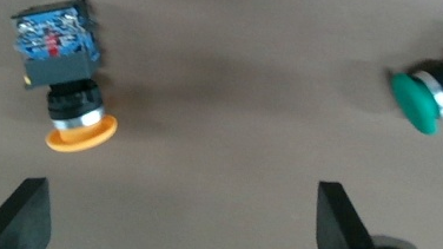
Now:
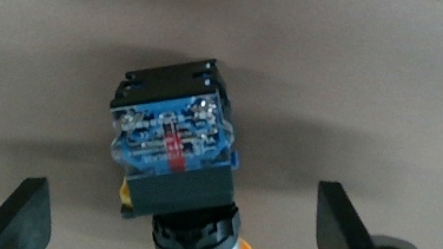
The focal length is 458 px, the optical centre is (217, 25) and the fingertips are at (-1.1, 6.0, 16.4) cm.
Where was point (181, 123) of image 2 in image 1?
[53, 27]
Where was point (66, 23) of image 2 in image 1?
out of view
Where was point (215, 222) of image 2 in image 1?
[80, 91]
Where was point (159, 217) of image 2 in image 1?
[49, 92]
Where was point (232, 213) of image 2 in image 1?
[92, 87]
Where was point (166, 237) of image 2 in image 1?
[52, 102]
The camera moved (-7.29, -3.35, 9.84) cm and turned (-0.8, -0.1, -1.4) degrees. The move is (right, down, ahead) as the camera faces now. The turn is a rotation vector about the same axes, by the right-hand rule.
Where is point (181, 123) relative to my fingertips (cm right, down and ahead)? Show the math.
Match in image 1: (53, 27)
Lens distortion: small
With the camera's turn undone = (53, 27) rotated by (0.8, 0.1, 1.4) degrees = (54, 17)
Disparity in x = 54 - 181 = -127 px
Pixels from centre = 54 - 217 = -163 px
Depth = (focal length · move right - pixels from centre · move ahead) / disparity = (458 · (-7.29) - (-163) · 9.84) / (-127) = (-3338.82 - (-1603.92)) / (-127) = -1734.9 / (-127) = 13.7 cm
Right of the camera = (x - centre x) · depth / focal length = (181 - 217) · 13.7 / 458 = -1.1 cm
Down from the camera = (y - centre y) · depth / focal length = (123 - 25) · 13.7 / 458 = 2.9 cm
Offset = (right, down, depth) - fingertips = (-1.1, 2.9, 13.7) - (-1.1, 6.0, 16.4) = (0.0, -3.1, -2.7) cm
Between the fingers? no
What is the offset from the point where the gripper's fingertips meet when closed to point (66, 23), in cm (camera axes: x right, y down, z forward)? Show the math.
Match in image 1: out of view, so can't triangulate
Depth ≈ 15.4 cm
Right of the camera = (x - centre x) · depth / focal length = (66 - 217) · 15.4 / 458 = -5.1 cm
Down from the camera = (y - centre y) · depth / focal length = (23 - 25) · 15.4 / 458 = -0.1 cm
Offset = (right, down, depth) - fingertips = (-5.1, -0.1, 15.4) - (-1.1, 6.0, 16.4) = (-4.0, -6.1, -1.0) cm
Between the fingers? no
